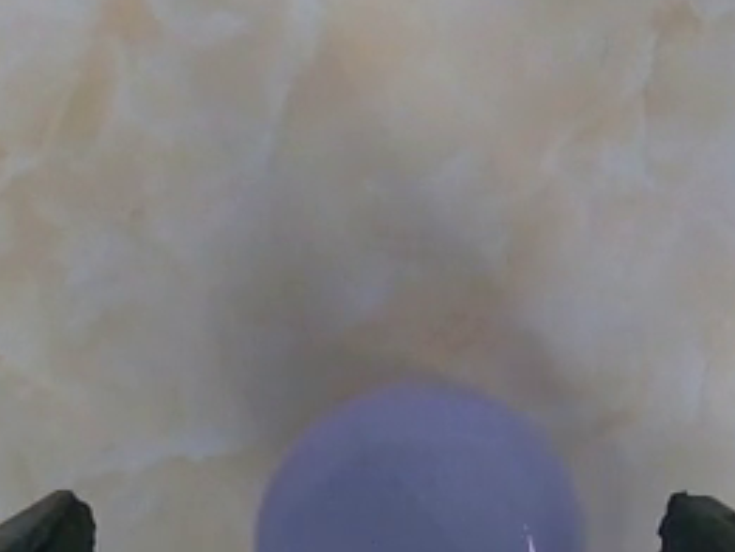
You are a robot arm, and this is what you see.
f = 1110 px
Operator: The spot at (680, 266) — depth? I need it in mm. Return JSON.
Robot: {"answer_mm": 170}
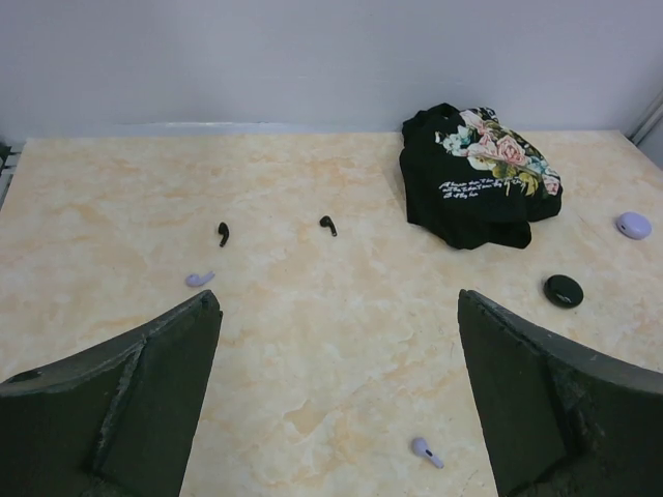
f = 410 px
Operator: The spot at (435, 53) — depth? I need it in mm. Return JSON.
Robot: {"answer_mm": 641}
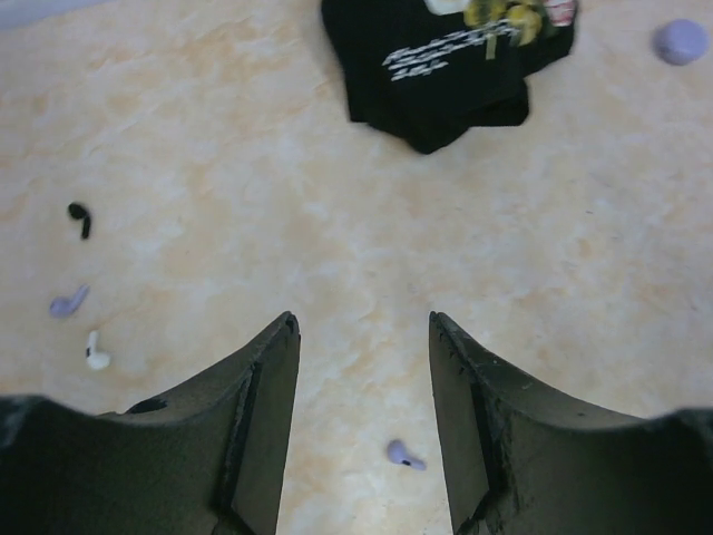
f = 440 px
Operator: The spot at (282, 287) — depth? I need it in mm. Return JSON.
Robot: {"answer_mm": 381}
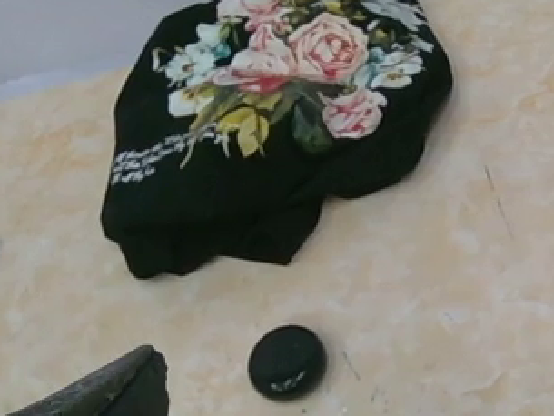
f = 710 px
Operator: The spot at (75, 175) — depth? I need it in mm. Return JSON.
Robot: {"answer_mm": 661}
